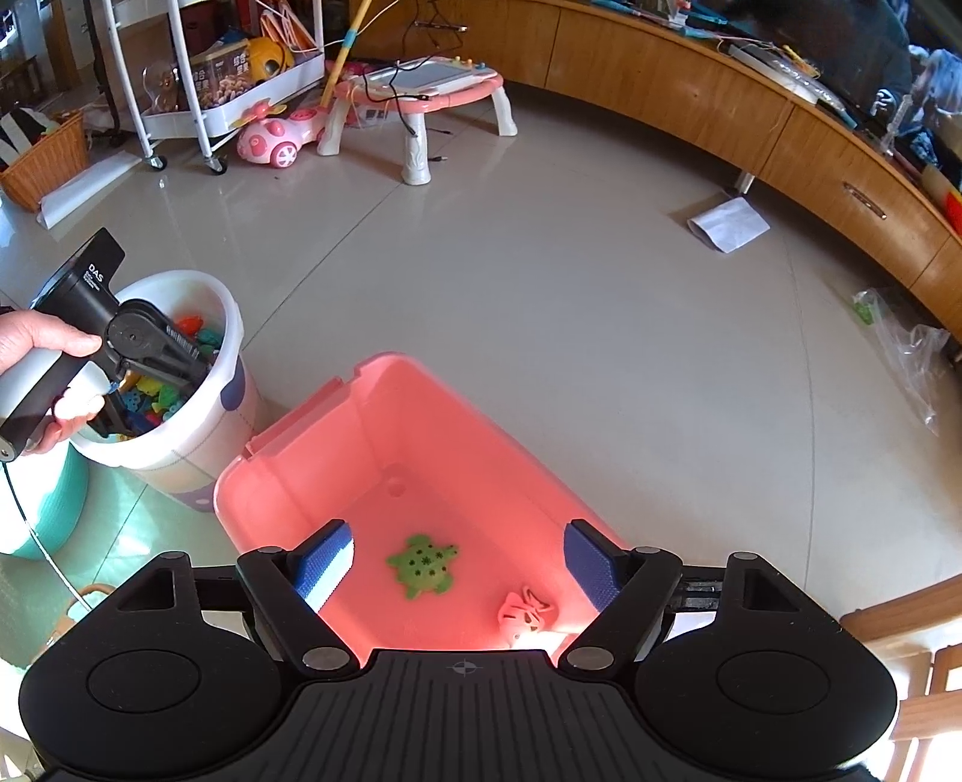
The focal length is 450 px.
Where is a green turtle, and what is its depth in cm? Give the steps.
Position in the image: (424, 566)
Endpoints: (398, 581), (457, 547)
Apparent span = sqrt((457 - 398)^2 + (581 - 547)^2) = 68 px
True span: about 6.5 cm
Distance from the camera = focal length * true span / apparent span = 450 * 6.5 / 68 = 43.0 cm
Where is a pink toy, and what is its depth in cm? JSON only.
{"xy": [525, 617], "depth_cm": 38.0}
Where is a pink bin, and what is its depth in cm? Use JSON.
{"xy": [385, 421], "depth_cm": 38.9}
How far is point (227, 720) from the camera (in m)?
0.042
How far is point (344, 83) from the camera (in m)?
0.638
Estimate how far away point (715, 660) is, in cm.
5.3
